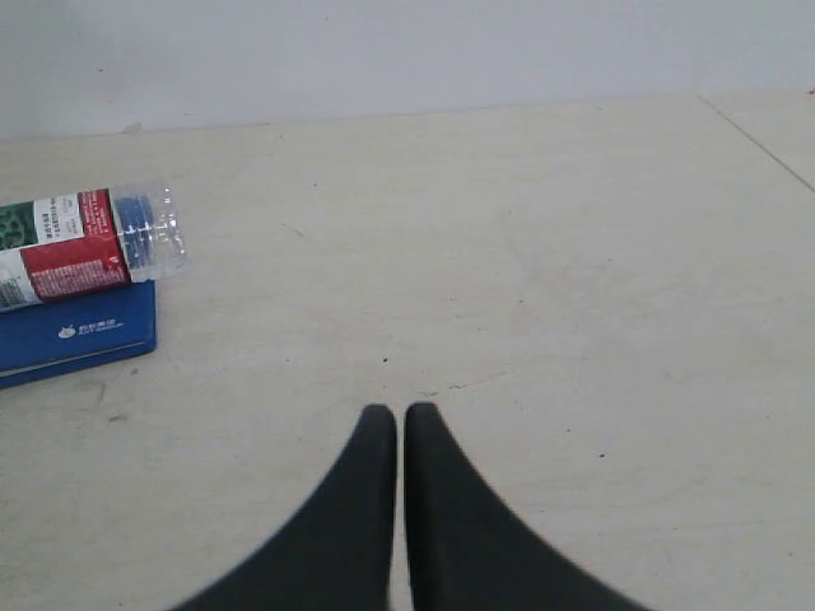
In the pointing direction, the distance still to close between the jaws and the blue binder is 25 centimetres.
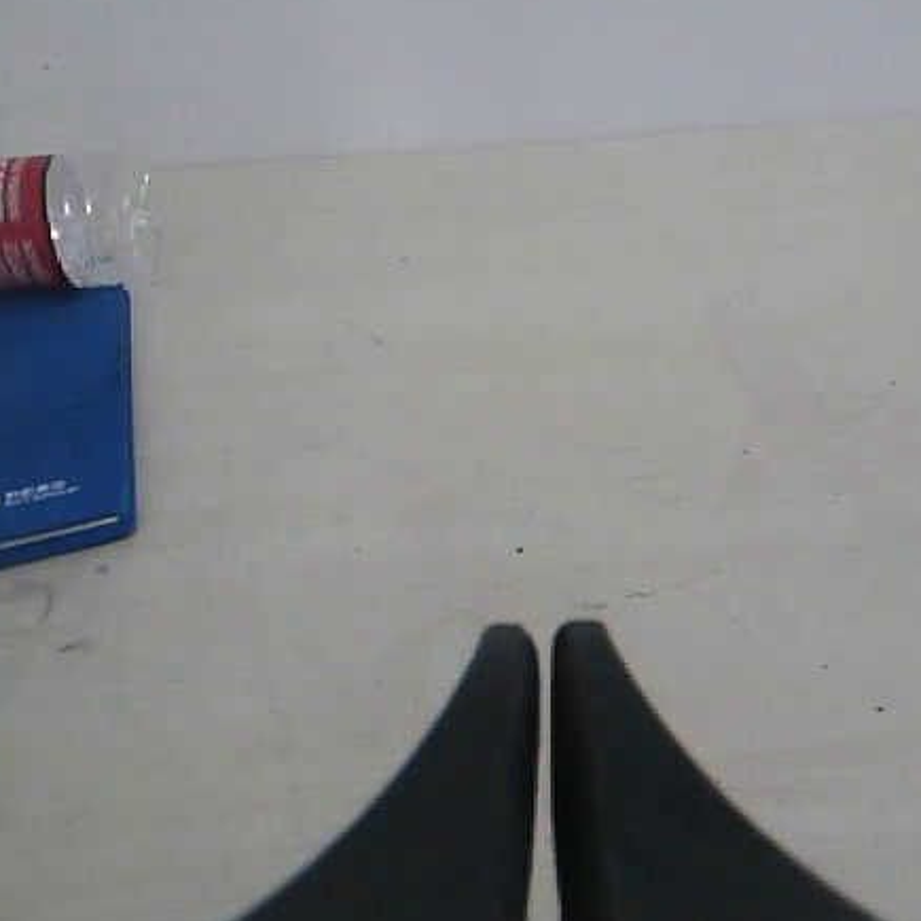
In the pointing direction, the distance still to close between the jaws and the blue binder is 31 centimetres.
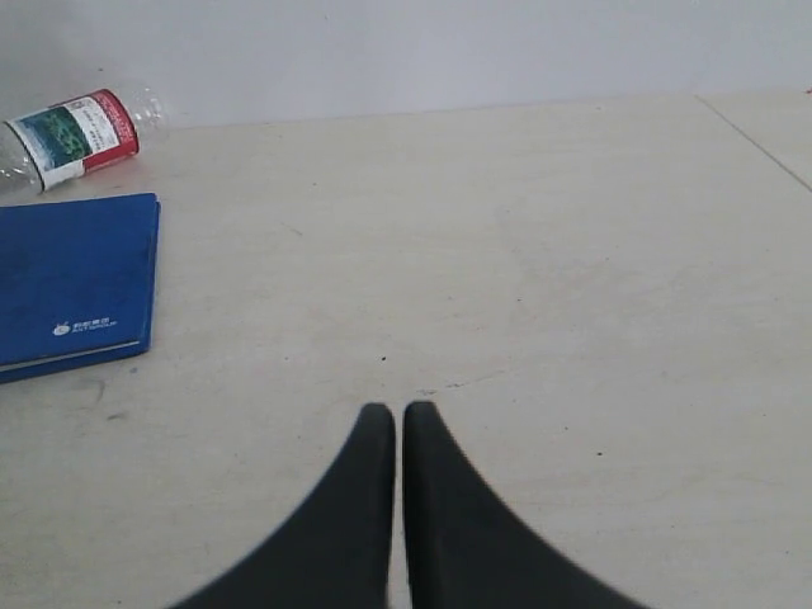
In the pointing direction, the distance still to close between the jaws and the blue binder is 31 centimetres.
